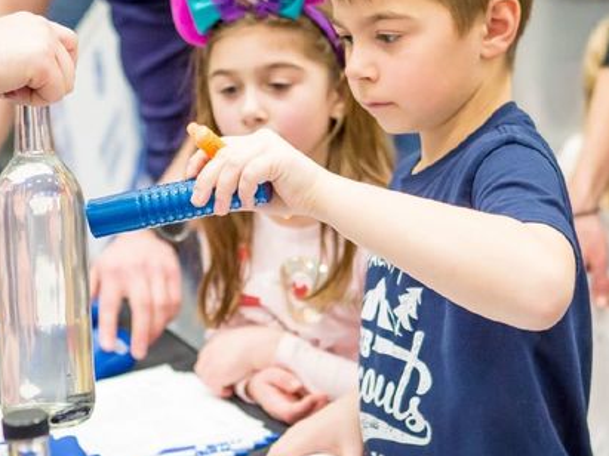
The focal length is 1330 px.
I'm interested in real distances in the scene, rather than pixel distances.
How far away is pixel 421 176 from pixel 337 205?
0.31 meters

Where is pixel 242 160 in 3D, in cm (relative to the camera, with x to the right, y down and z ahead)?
(-5, -6, 113)

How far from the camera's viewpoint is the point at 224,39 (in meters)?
1.81

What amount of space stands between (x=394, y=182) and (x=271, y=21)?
37 cm

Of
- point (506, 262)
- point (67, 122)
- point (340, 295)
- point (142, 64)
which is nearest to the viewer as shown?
point (506, 262)

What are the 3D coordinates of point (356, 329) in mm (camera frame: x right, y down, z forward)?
(68, 133, 1764)

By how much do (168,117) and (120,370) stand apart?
699 mm

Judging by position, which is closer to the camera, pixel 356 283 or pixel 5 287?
pixel 5 287

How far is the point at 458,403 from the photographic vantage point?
4.34 ft

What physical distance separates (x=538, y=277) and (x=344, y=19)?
0.41m

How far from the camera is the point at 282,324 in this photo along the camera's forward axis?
5.93 ft

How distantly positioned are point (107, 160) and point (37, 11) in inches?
20.3

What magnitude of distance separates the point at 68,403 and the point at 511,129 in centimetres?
52

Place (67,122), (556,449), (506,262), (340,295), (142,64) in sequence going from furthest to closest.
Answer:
(67,122)
(142,64)
(340,295)
(556,449)
(506,262)

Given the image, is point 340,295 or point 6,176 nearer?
point 6,176

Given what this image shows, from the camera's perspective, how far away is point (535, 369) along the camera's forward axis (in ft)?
4.34

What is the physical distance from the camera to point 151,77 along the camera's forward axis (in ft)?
7.51

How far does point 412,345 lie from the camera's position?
1.37 m

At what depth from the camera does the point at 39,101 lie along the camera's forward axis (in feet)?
4.10

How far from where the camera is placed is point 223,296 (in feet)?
6.11

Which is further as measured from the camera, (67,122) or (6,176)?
(67,122)

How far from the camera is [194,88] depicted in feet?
6.82

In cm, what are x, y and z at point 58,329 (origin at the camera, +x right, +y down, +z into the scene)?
(-26, 11, 138)
